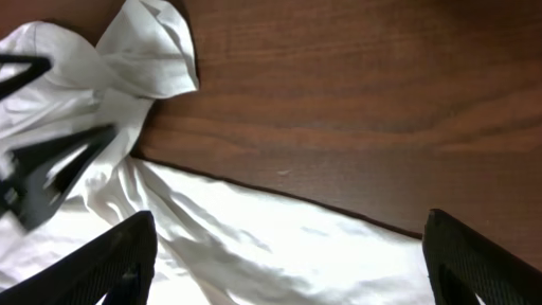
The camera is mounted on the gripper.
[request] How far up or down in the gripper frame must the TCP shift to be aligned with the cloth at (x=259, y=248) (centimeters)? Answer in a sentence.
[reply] The up/down offset of the cloth at (x=259, y=248) from the tool axis, in the gripper's own frame, is 15.1 cm down.
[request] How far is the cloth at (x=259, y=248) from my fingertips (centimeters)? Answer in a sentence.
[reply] The gap between the jaw tips and the cloth at (x=259, y=248) is about 20.9 cm.
